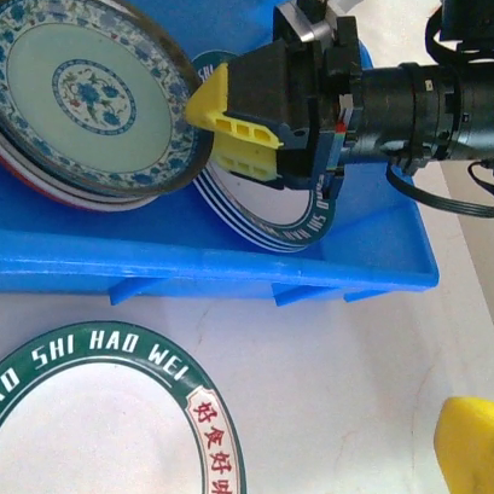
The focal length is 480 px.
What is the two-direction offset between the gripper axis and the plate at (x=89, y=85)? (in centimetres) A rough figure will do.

Left 6 centimetres; up 4 centimetres.

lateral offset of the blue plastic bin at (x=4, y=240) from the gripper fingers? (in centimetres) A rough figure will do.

Left 7 centimetres.

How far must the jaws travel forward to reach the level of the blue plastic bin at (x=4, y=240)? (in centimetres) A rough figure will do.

8 centimetres.

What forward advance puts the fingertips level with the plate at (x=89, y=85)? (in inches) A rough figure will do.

9 inches.

